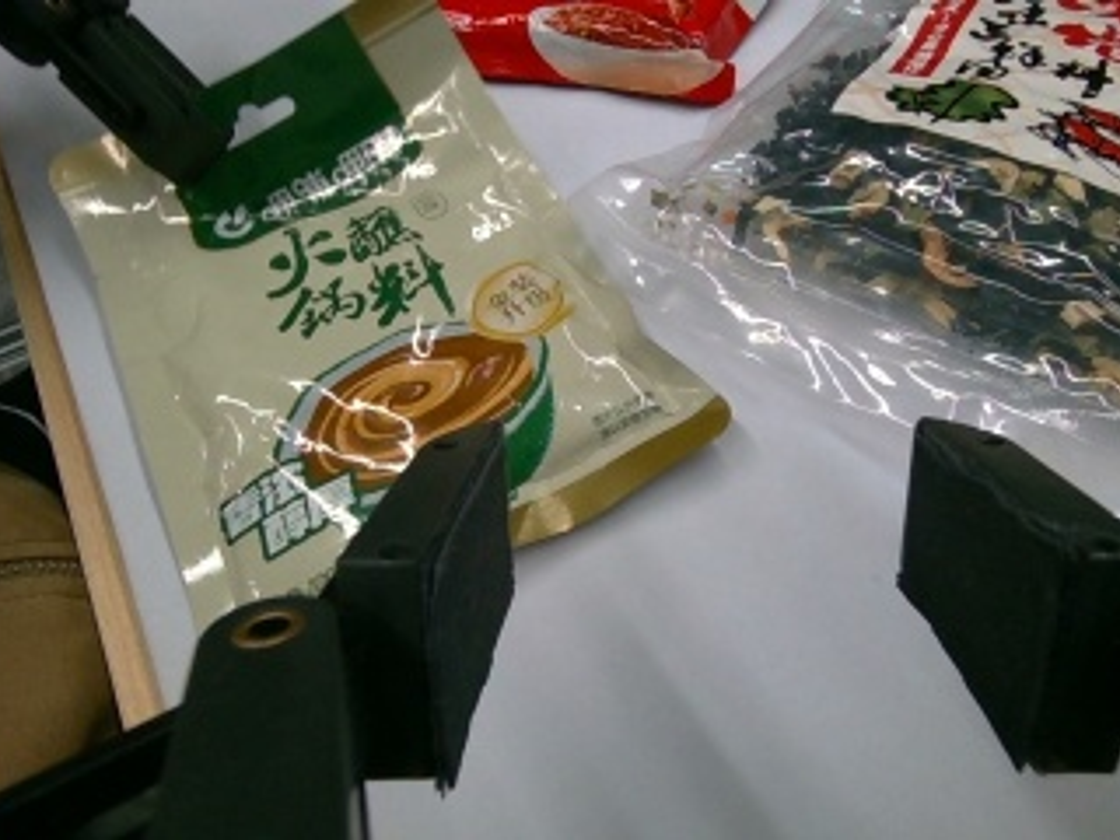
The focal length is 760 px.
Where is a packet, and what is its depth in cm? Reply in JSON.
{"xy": [376, 330], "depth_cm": 20.0}
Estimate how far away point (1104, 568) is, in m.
0.068
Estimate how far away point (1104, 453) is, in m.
0.171
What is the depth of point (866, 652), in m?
0.158
